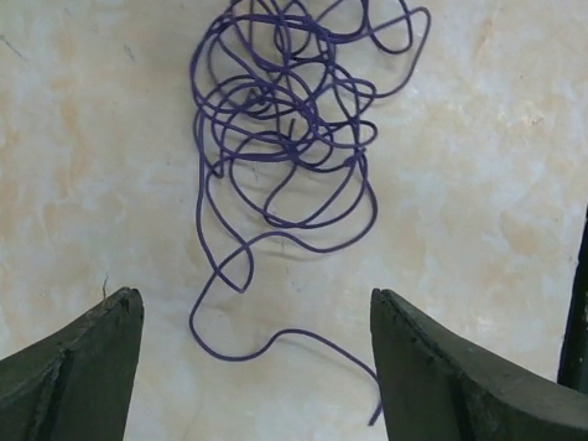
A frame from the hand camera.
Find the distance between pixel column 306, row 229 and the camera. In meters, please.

Approximately 0.253 m.

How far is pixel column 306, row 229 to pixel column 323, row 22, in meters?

About 0.100 m apart.

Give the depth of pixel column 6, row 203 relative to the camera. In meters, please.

About 0.243 m from the camera.

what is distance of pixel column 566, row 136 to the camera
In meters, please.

About 0.266 m from the camera.

